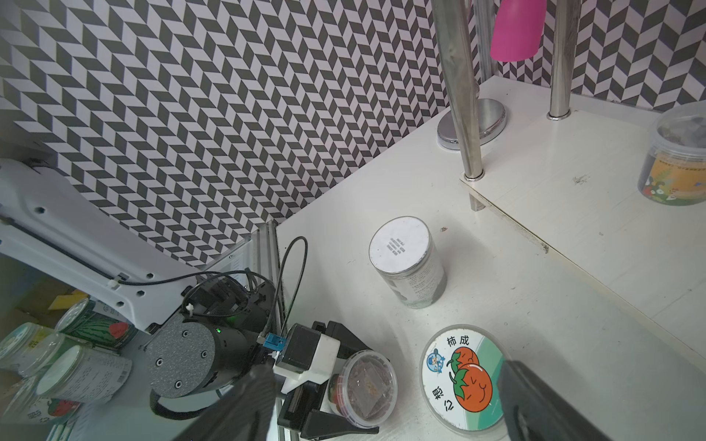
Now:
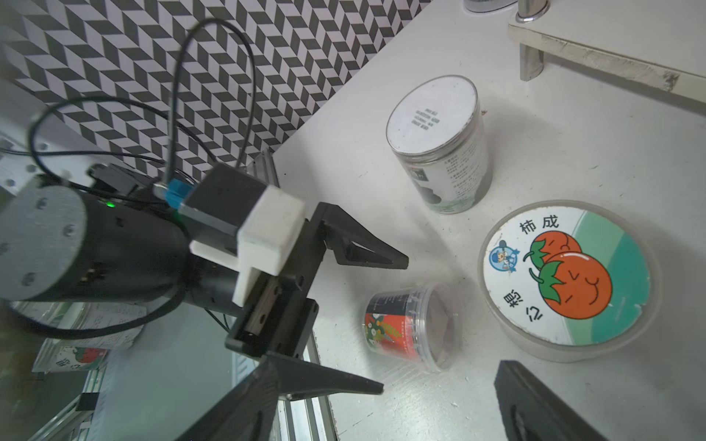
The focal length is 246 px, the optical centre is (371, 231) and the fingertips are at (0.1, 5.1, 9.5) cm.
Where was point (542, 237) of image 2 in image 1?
[458, 350]
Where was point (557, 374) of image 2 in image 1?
out of view
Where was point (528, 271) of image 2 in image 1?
[448, 374]
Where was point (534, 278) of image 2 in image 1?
[451, 380]
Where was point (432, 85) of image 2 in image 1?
[402, 221]
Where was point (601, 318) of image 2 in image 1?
[484, 412]
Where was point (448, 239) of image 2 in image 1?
[410, 330]
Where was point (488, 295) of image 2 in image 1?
[423, 388]
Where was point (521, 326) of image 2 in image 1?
[441, 414]
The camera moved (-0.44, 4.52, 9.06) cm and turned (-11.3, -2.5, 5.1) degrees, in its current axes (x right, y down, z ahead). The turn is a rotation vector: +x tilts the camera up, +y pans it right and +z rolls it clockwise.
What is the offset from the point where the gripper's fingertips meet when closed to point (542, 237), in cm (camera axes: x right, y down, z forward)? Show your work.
Same point in image 1: (458, 350)
Lens distortion: small
Corrected for the turn = (458, 350) rotated by (11.3, 2.5, -5.1) degrees = (472, 288)
Shift in x = 472 - 542 = -70 px
Pixels from centre = 472 - 371 = 101 px
Depth = (focal length · move right - pixels from centre · move ahead) / shift = (246 · (-0.44) - 101 · 9.06) / (-70) = (-108.24 - 915.06) / (-70) = -1023.3 / (-70) = 14.6 cm
Right of the camera ≈ 10.0 cm
Down from the camera ≈ 0.3 cm
From the fingertips = (right, down, depth) - fingertips = (10.0, 0.3, 14.6) - (0.1, 5.1, 9.5) = (9.9, -4.8, 5.1) cm
Would closing now pinch that exact spot? no
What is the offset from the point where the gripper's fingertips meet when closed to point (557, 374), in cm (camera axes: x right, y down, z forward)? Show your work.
Same point in image 1: out of view, so can't triangulate
Depth by eye ≈ 18.1 cm
Right of the camera ≈ 13.6 cm
Down from the camera ≈ 9.8 cm
From the fingertips = (right, down, depth) - fingertips = (13.6, 9.8, 18.1) - (0.1, 5.1, 9.5) = (13.5, 4.7, 8.6) cm
Would closing now pinch that exact spot? no
